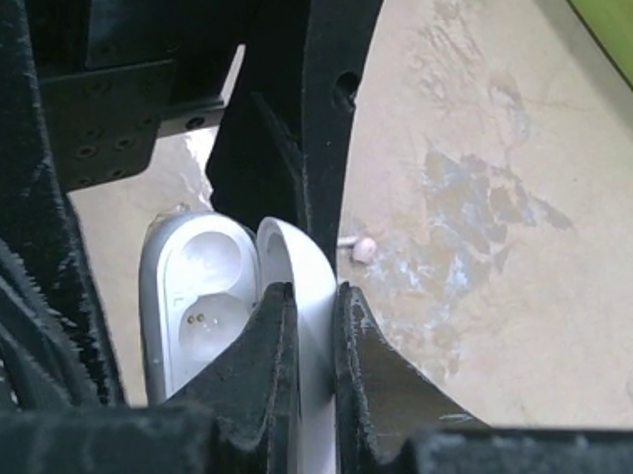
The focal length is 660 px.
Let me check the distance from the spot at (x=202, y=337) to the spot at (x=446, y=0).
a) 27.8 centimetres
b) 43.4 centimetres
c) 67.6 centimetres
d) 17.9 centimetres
b
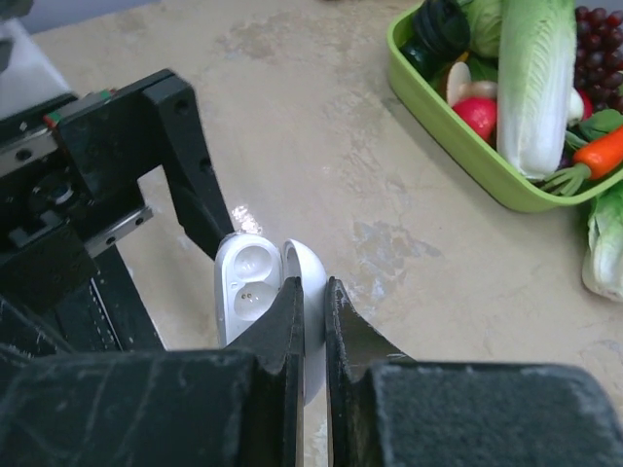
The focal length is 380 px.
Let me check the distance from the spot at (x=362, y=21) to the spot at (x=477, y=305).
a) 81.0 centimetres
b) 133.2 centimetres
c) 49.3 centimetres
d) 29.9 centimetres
c
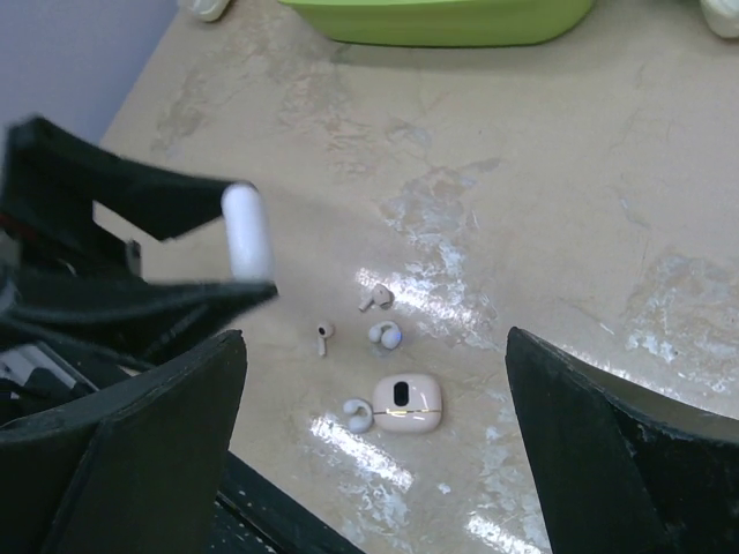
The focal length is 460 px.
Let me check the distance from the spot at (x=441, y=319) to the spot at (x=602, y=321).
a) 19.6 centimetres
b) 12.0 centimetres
b
